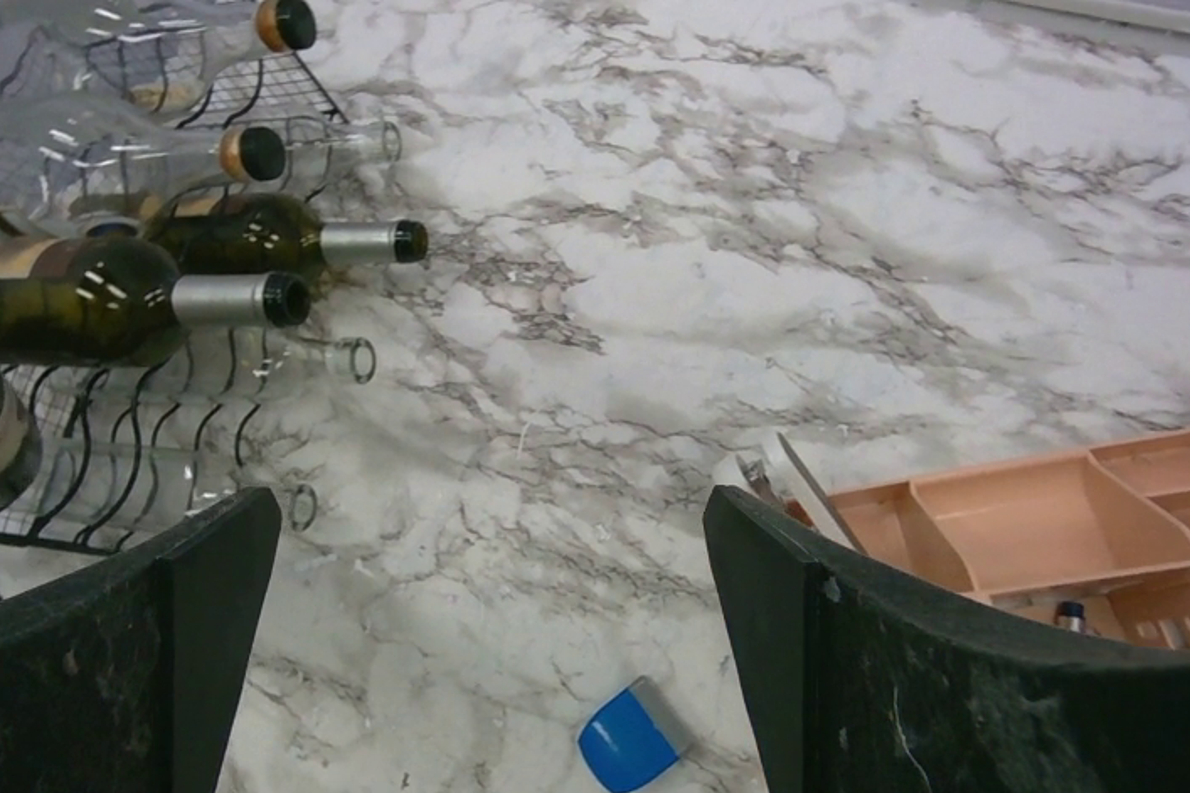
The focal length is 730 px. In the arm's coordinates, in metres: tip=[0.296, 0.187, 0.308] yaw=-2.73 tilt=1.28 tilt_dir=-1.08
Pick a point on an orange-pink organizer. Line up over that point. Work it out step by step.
Orange-pink organizer: pixel (1015, 522)
Where the gripper would land: (651, 637)
Gap right in the picture ~ 0.184 m
Gap up in the picture ~ 0.045 m
Picture right, in the arm's axes = (cos(yaw), sin(yaw)) = (cos(-2.73), sin(-2.73)) = (-0.916, -0.400)
Picture up, in the arm's axes = (-sin(yaw), cos(yaw)) = (0.400, -0.916)
Move = gap right * picture right + gap up * picture up = 0.184 * (-0.916, -0.400) + 0.045 * (0.400, -0.916) = (-0.151, -0.115) m
Target = tip + move = (0.296, 0.187) + (-0.151, -0.115) = (0.145, 0.072) m
Distance to move = sqrt((-0.151)**2 + (-0.115)**2) = 0.190 m
Lined up already (within 0.02 m)? 0.190 >= 0.02, so no
